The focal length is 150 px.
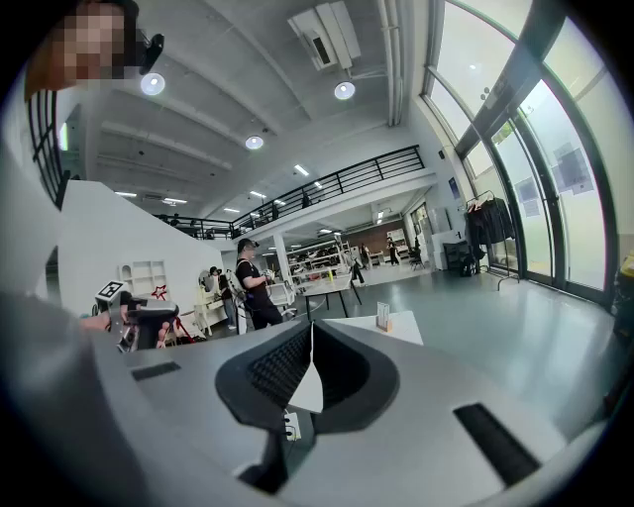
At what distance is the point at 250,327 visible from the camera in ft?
10.404

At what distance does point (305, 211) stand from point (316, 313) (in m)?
3.105

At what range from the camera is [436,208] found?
3.473m

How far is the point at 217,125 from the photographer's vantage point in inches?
148.73

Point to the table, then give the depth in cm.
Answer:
[401, 327], 70.6 cm

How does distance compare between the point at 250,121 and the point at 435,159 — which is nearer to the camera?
the point at 435,159

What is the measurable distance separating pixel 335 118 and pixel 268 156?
3.051m

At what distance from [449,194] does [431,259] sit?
228.5 centimetres

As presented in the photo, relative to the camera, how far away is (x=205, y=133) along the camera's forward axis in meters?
3.948

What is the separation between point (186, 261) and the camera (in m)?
3.176

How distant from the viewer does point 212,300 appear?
3.333m

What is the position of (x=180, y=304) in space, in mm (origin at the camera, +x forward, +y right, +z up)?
(2666, -3117, -1264)

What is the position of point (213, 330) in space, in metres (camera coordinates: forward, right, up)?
(3.135, -2.606, -2.058)

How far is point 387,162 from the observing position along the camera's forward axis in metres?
4.013

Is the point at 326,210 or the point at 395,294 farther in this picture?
the point at 326,210

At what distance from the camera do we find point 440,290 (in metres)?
2.447

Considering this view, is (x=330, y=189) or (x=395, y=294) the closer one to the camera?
(x=395, y=294)

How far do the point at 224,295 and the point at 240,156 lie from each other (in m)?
5.889
